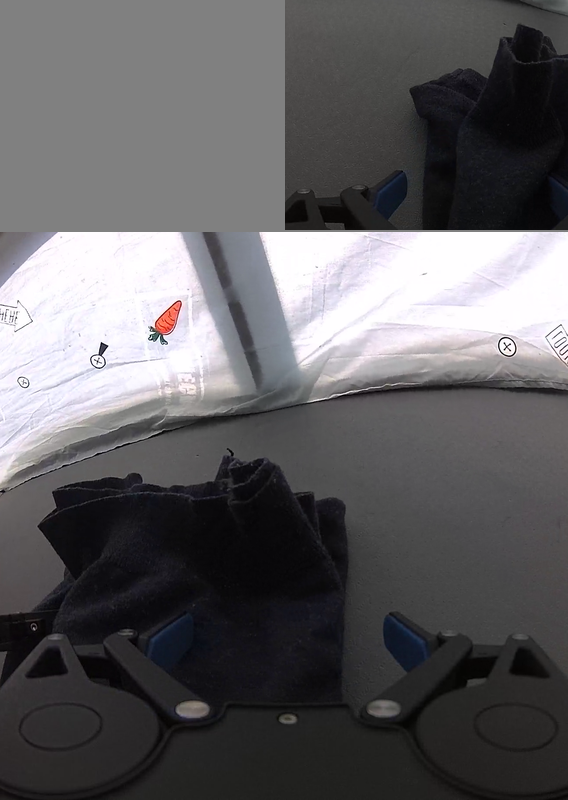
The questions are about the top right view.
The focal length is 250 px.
- the depth at pixel [424, 187]?
- ~18.3 cm
- Pixel [514, 18] farther than pixel [456, 134] by?
- ~14.1 cm
- Next: depth of pixel [433, 42] minus depth of pixel [382, 98].
- ~4.7 cm
